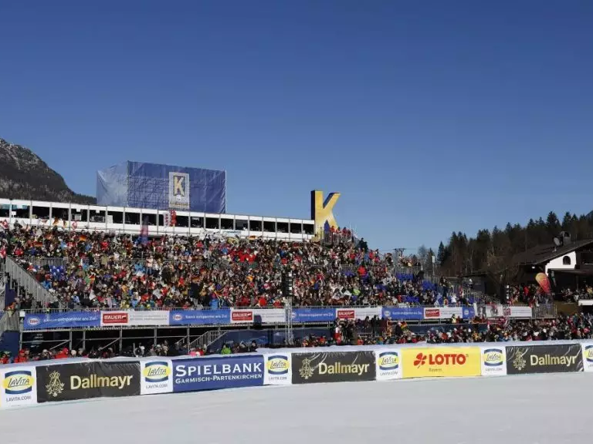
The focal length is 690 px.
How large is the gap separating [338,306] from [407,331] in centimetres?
532

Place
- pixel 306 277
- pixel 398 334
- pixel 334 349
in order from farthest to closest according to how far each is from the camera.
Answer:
pixel 306 277 > pixel 398 334 > pixel 334 349

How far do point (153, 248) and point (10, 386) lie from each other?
78.6ft

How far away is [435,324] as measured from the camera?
42.0 metres

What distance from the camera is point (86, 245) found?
41.5 m

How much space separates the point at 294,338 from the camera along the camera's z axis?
125 feet

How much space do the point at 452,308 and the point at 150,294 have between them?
18604 millimetres

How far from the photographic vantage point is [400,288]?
4674 cm

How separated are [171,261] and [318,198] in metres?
23.2

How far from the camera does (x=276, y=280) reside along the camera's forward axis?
143ft

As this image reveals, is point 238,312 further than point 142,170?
No

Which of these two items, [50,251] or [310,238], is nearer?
[50,251]

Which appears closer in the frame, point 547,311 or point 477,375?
point 477,375

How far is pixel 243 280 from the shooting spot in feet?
140

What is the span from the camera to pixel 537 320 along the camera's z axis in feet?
151

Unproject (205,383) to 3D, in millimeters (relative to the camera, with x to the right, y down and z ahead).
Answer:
(-3248, 5741, 24489)

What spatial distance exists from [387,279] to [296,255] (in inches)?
258

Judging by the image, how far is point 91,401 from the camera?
72.0 feet

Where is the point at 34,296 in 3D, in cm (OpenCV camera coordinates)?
(-1342, 381, 3516)

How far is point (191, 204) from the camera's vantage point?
55.6 m

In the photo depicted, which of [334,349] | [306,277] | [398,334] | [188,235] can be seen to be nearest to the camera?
[334,349]

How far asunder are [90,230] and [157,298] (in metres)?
13.5

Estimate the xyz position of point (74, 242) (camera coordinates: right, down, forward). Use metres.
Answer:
(-13.67, 1.26, 42.34)
